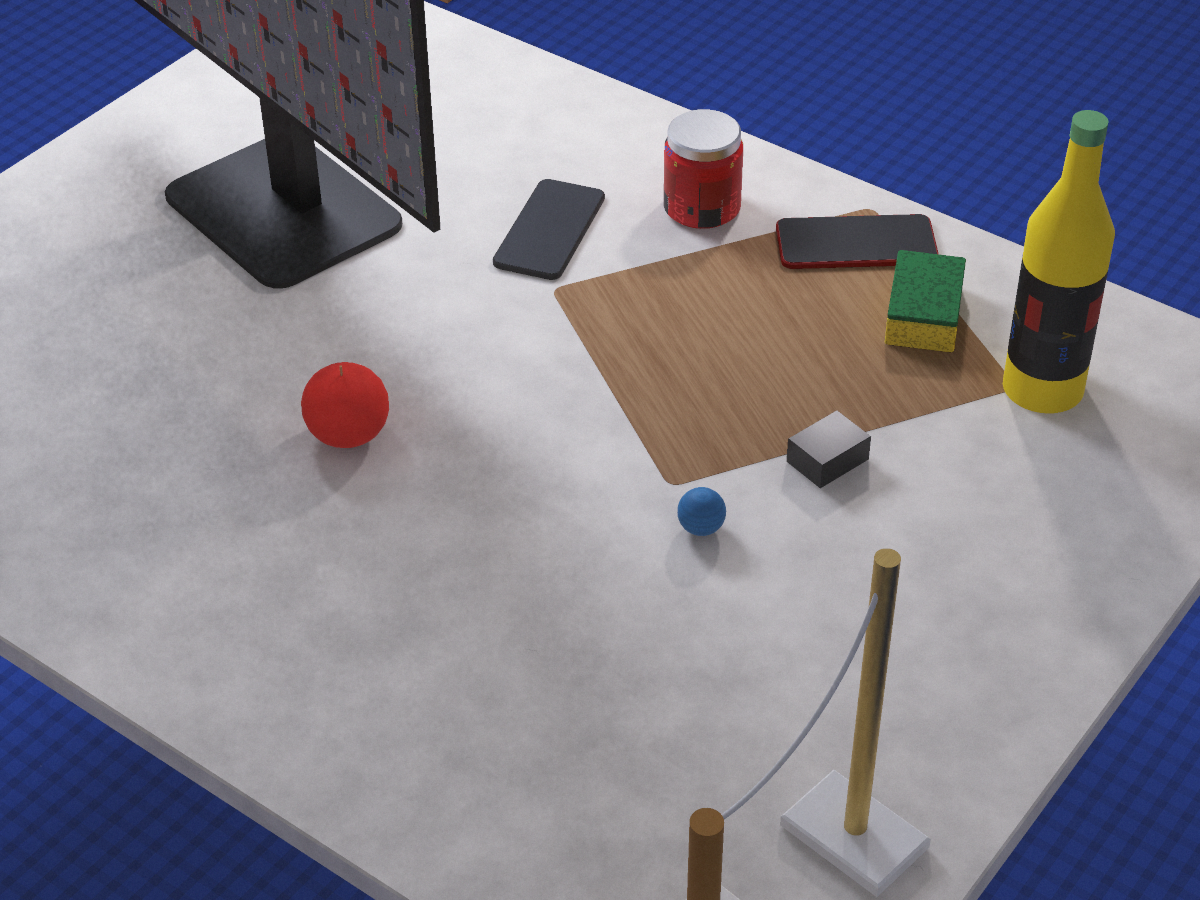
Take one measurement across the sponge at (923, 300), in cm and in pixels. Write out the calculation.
True size ≈ 6.5 cm
Edge pixels: (891, 296), (959, 305)
Apparent size = √((959 − 891)² + (305 − 296)²) = 69 px
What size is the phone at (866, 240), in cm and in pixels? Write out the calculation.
True size ≈ 15.8 cm
Edge pixels: (778, 243), (934, 239)
Apparent size = √((934 − 778)² + (243 − 239)²) = 156 px
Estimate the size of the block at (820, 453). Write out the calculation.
True size ≈ 6.9 cm
Edge pixels: (795, 468), (861, 429)
Apparent size = √((861 − 795)² + (468 − 429)²) = 77 px
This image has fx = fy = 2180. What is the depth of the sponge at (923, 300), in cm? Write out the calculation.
Depth = focal length × true size ÷ apparent size = 2180 × 6.5 ÷ 69 = 205.4 cm
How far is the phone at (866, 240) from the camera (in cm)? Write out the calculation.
Depth = focal length × true size ÷ apparent size = 2180 × 15.8 ÷ 156 = 220.8 cm
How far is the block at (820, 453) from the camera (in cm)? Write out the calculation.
Depth = focal length × true size ÷ apparent size = 2180 × 6.9 ÷ 77 = 195.4 cm
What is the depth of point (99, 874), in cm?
249.0
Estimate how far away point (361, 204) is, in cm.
224.7
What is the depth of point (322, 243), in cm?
220.0
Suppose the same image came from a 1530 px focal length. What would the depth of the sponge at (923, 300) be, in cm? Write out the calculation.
Depth = focal length × true size ÷ apparent size = 1530 × 6.5 ÷ 69 = 144.1 cm
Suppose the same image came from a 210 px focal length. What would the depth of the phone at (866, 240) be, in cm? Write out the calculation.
Depth = focal length × true size ÷ apparent size = 210 × 15.8 ÷ 156 = 21.3 cm
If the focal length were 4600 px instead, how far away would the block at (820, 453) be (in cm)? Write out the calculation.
Depth = focal length × true size ÷ apparent size = 4600 × 6.9 ÷ 77 = 412.2 cm
